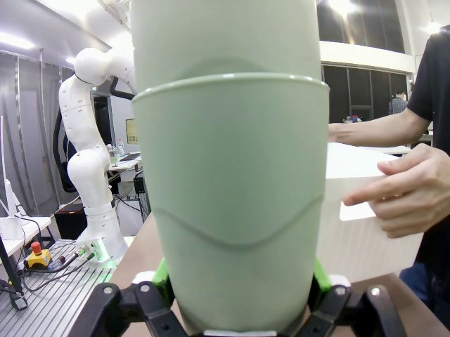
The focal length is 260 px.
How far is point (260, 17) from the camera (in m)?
0.061
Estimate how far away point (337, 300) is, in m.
0.087
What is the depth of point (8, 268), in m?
0.456
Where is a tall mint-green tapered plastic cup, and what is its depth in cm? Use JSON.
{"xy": [233, 143], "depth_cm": 6.6}
